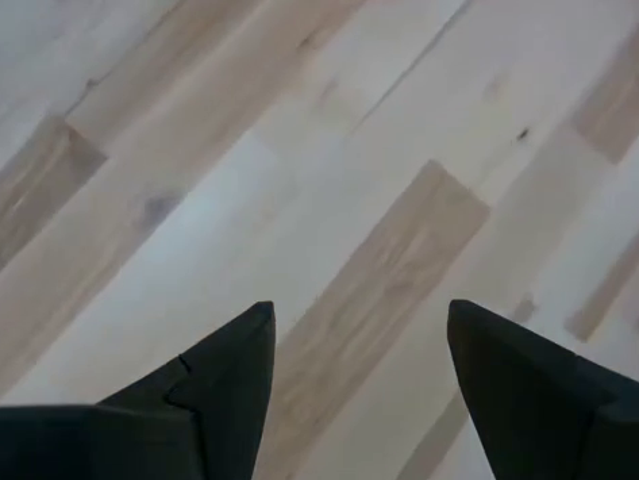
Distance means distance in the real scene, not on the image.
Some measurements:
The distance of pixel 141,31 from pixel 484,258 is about 22.7 cm.
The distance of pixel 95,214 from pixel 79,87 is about 7.0 cm.
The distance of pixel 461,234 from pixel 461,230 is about 0.2 cm.
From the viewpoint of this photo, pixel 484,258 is 24.4 cm away.
